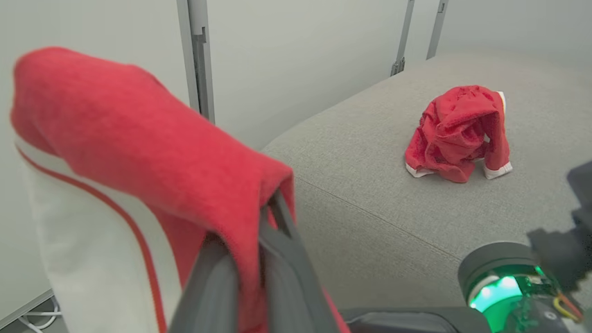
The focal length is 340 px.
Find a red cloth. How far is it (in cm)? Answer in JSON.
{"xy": [462, 118], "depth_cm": 42.6}
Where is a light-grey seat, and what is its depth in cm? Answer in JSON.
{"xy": [394, 226], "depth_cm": 43.9}
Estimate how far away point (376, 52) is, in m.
1.343
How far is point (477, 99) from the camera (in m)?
0.442
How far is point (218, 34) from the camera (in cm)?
77.0
